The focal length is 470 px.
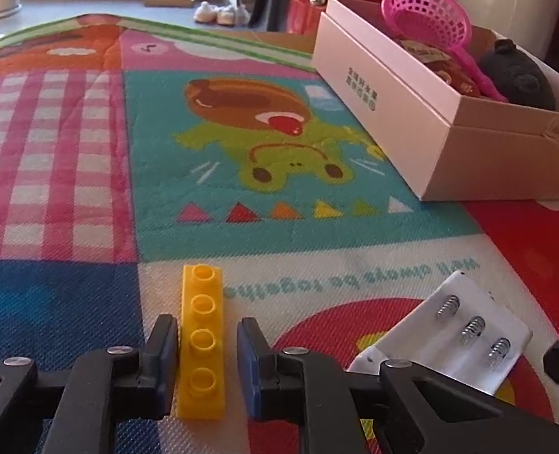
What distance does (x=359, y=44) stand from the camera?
1.040 ft

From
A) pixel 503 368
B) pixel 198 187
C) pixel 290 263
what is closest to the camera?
pixel 503 368

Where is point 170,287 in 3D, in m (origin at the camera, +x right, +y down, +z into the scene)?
(-0.043, 0.024, 0.182)

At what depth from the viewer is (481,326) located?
7.03 inches

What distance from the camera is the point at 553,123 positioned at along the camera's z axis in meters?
0.26

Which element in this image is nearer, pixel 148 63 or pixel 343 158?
pixel 343 158

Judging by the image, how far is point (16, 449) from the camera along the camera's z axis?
6.6 centimetres

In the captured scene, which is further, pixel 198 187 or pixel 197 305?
pixel 198 187

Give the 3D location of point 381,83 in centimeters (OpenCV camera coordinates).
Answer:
(6.9, -9.3, 29.6)

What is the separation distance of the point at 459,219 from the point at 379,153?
0.07 m

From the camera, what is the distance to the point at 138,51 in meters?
0.36

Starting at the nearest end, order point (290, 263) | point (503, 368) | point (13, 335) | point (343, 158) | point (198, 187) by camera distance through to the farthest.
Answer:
point (13, 335) < point (503, 368) < point (290, 263) < point (198, 187) < point (343, 158)

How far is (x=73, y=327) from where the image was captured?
15.4cm

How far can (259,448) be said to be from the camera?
0.14 m

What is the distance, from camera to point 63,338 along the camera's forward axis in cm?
14.9

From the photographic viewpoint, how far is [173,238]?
0.20m

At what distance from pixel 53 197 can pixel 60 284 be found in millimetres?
57

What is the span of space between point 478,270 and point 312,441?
191mm

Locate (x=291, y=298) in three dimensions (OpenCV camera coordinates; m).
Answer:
(0.005, 0.029, 0.192)

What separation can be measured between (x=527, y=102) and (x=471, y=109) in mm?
141

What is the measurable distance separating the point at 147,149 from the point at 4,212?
0.09 m

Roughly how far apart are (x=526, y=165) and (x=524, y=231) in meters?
0.04

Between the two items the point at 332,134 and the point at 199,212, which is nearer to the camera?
the point at 199,212
